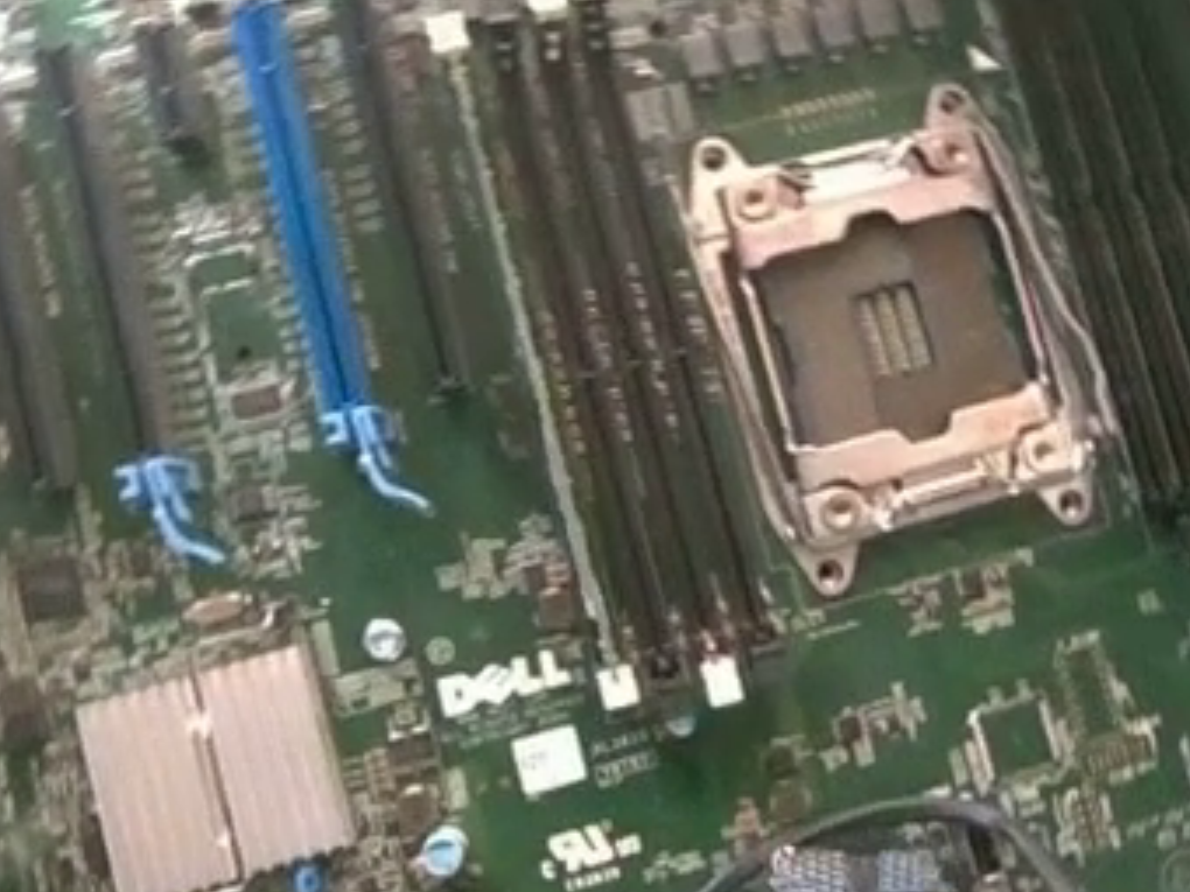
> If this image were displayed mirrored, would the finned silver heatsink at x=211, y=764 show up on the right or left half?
right
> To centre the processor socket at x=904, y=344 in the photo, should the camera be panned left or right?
right
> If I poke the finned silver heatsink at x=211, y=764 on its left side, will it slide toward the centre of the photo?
yes
